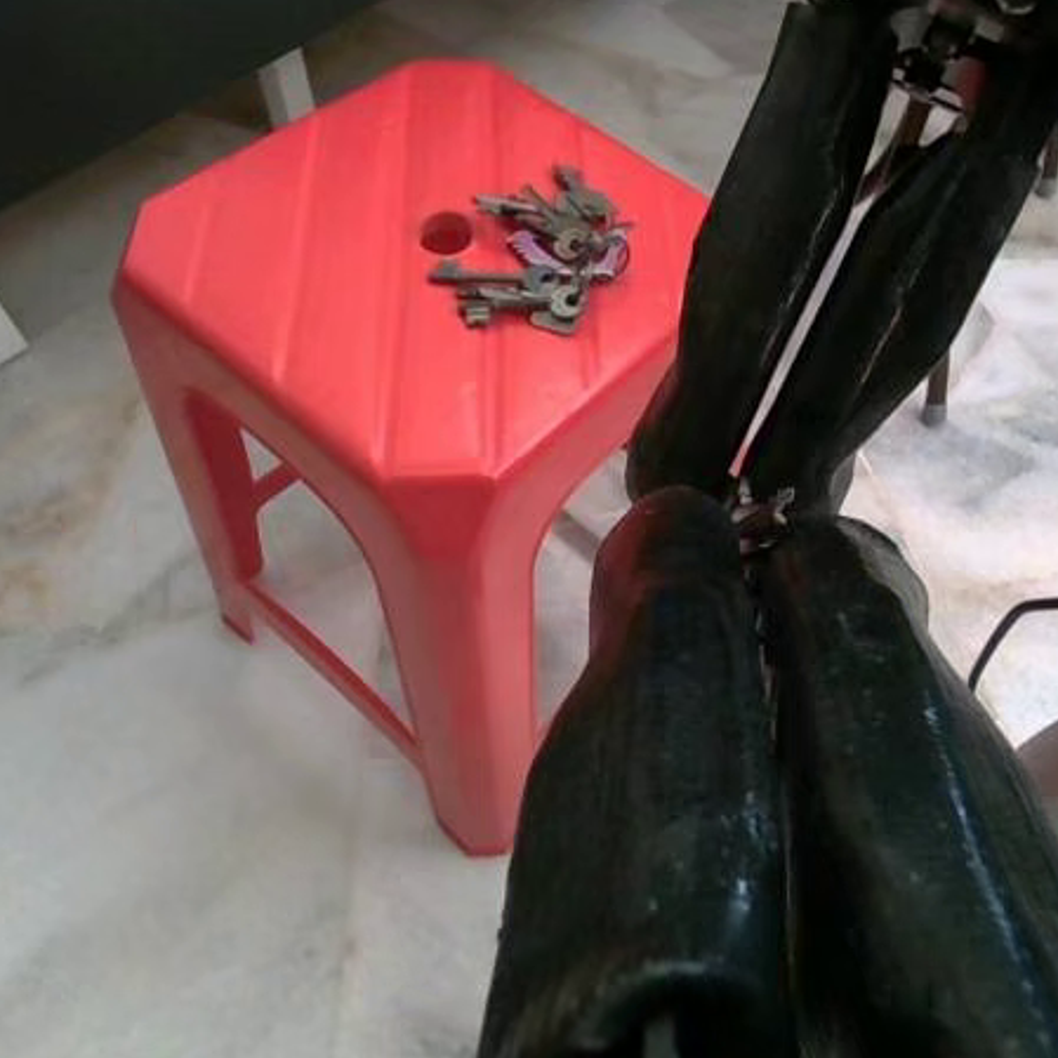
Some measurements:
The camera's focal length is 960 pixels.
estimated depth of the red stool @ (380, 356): 46 cm
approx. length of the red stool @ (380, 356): 44 cm
